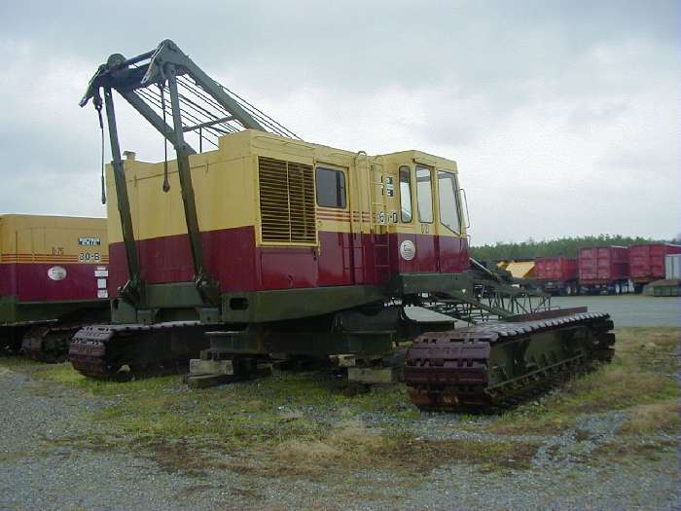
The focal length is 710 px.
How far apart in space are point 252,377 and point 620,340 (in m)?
8.67

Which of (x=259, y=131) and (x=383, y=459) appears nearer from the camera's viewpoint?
(x=383, y=459)

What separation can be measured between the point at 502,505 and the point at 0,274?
1352cm

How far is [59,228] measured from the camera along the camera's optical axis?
16109 mm

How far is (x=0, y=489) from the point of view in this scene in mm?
5586

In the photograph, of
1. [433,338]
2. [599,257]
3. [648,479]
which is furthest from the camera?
[599,257]

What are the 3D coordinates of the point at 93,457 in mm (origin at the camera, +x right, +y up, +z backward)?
(-2286, -1875, -6547)

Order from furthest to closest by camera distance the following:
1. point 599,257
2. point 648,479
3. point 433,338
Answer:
1. point 599,257
2. point 433,338
3. point 648,479

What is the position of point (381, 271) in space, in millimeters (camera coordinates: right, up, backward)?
(569, -214, -9727)

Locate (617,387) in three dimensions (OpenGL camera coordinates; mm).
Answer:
(3606, -1724, -9203)

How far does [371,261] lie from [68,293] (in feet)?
30.2

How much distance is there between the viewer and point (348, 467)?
5.96 meters

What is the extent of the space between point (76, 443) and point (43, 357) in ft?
29.8

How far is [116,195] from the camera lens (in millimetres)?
9758

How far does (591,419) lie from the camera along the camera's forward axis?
725 cm

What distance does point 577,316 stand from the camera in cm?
1107

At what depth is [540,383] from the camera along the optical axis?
9609 mm

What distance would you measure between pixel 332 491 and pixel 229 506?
0.79 meters

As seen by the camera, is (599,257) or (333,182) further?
(599,257)

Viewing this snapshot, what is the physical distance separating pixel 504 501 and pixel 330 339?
489cm

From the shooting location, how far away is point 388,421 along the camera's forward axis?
7.75 metres

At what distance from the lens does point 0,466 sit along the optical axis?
20.7 feet

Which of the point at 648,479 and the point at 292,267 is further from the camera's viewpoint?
the point at 292,267
